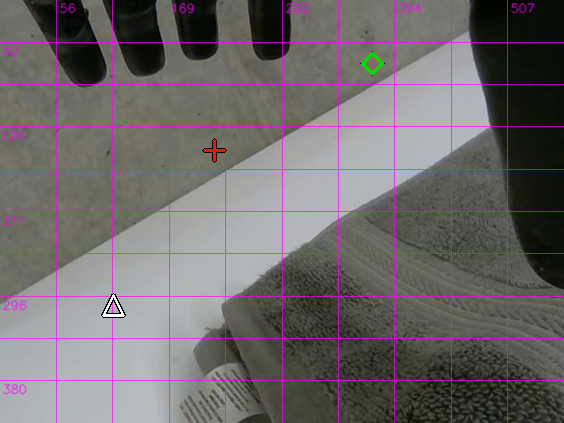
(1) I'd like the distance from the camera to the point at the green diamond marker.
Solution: 730 millimeters
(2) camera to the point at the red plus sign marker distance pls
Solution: 662 millimeters
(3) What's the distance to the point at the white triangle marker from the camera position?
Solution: 406 millimeters
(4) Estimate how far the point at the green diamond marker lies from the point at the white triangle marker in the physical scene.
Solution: 537 millimeters
